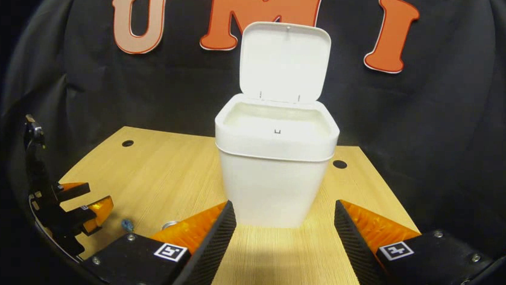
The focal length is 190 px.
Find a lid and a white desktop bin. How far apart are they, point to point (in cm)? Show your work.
Lid: pixel (284, 48), depth ≈ 37.6 cm
White desktop bin: pixel (277, 127), depth ≈ 45.8 cm
Difference across the image ≈ 18.7 cm
Depth difference = 45.8 - 37.6 = 8.2 cm
Distance = √(difference across the image² + depth difference²) = √(18.7² + 8.2²) = 20.4 cm
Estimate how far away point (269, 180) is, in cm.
29.9
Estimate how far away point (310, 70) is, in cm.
39.9
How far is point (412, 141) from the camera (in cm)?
64.3
